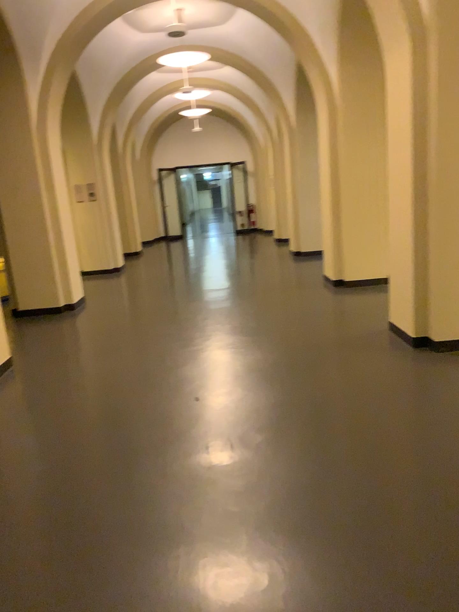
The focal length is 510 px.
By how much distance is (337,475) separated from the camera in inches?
96.0

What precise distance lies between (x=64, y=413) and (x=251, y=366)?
1.44m

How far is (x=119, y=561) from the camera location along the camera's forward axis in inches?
78.4

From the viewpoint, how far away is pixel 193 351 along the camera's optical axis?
4492 mm

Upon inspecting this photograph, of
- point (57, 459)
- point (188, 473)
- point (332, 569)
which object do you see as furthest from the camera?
point (57, 459)

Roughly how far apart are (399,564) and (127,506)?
3.90 ft

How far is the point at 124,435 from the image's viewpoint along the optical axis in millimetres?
3033

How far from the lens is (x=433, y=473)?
240 cm

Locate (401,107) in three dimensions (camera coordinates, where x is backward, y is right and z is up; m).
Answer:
(-3.87, 1.32, 1.46)

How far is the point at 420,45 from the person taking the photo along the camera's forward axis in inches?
145

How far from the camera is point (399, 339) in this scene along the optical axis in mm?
4293

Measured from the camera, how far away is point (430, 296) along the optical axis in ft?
13.1

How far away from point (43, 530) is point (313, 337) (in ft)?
9.46

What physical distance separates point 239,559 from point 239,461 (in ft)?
2.34

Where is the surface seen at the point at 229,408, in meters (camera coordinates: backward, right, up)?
(-3.28, 0.01, -0.71)

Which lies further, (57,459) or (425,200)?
(425,200)

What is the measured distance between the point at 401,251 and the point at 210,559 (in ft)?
9.59

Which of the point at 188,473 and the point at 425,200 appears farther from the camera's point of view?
the point at 425,200

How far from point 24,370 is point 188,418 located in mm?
1898

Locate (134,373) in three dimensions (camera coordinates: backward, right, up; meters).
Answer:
(-4.10, -0.76, -0.59)

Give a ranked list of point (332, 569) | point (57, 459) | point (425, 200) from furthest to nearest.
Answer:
point (425, 200), point (57, 459), point (332, 569)

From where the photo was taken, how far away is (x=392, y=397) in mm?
3252
